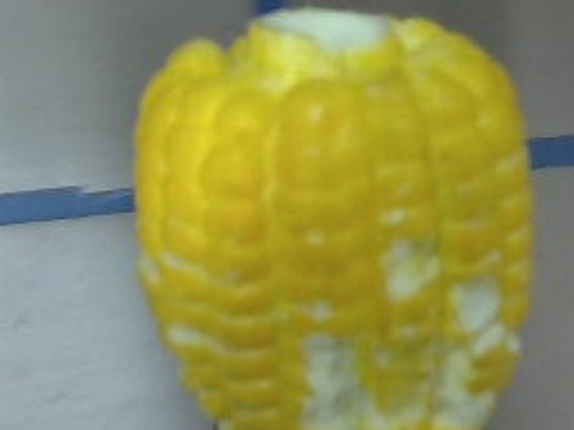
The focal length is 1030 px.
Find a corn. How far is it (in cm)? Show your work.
Pixel: (333, 165)
Edges: (154, 308), (526, 308)
Size in pixels = 526 - 154 = 372 px
Real size ~ 5.2 cm
Distance = focal length * real size / size in pixels = 1030 * 5.2 / 372 = 14.4 cm
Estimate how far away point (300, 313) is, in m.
0.138
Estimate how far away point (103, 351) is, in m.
0.350
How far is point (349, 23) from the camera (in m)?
0.152
